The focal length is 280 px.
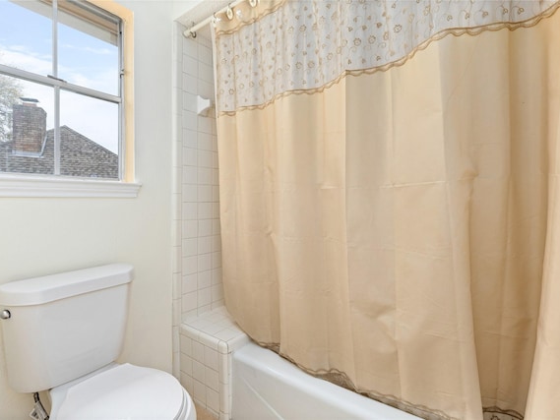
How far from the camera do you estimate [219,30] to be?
1415 mm

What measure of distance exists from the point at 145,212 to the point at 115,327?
532 mm

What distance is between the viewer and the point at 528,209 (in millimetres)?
870

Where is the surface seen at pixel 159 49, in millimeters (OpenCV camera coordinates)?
(-625, -834, 1451)

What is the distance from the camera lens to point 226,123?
4.74 ft

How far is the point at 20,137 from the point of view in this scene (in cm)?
106

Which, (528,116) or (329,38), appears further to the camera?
(329,38)

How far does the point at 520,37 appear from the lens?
845 mm

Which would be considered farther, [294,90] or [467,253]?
[294,90]

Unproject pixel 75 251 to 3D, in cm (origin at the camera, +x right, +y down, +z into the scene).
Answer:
(-84, 17, 114)

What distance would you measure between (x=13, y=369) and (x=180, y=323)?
2.27 feet

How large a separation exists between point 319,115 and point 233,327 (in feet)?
3.73

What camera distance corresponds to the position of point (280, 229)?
1.24 metres

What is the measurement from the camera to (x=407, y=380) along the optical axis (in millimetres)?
966

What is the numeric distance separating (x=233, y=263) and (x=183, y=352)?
1.81ft

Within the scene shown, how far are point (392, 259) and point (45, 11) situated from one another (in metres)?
1.69

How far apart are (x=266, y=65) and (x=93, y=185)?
923 millimetres

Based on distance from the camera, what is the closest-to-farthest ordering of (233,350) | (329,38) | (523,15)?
(523,15), (329,38), (233,350)

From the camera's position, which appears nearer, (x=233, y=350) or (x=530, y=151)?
(x=530, y=151)

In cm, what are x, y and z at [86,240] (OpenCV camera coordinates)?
(-82, 13, 118)

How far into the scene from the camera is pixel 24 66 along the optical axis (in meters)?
1.07

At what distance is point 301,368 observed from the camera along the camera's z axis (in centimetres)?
120

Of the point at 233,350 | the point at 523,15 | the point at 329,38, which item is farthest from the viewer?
the point at 233,350
